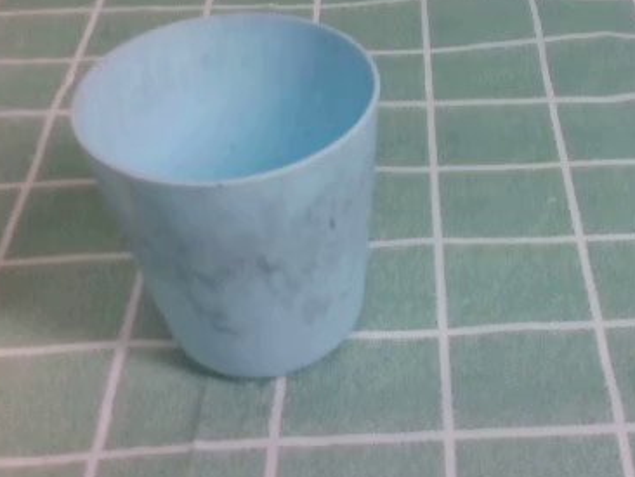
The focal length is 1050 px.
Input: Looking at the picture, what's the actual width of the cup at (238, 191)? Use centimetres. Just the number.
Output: 7.2
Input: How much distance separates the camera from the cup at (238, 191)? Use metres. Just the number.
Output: 0.256
